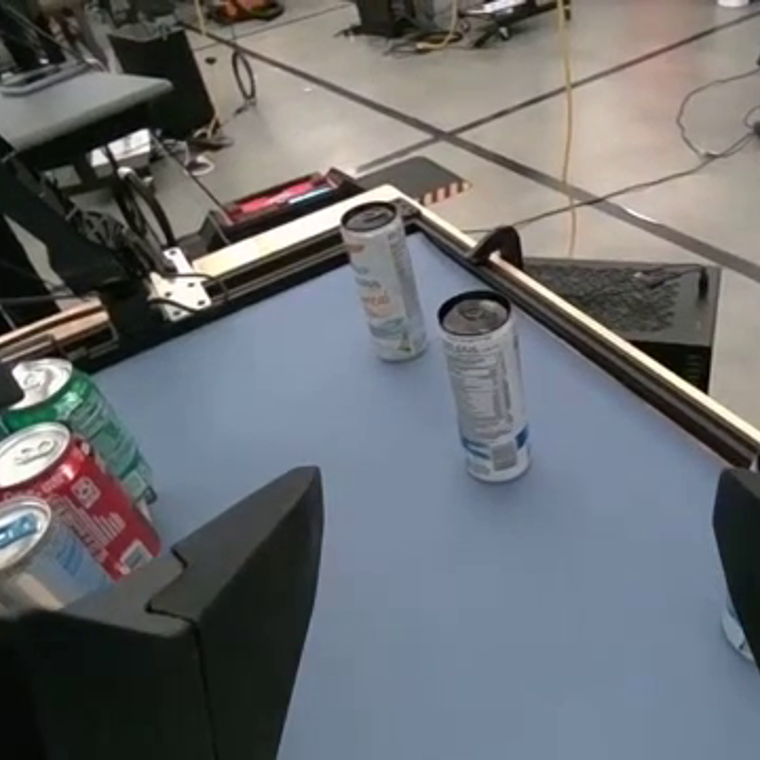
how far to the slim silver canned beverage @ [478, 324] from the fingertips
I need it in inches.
15.0 inches.
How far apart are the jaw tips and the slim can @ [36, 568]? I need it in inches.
13.6 inches.
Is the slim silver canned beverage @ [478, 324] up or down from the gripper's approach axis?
Down.
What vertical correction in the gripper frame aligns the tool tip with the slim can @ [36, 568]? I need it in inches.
Down by 6.2 inches.
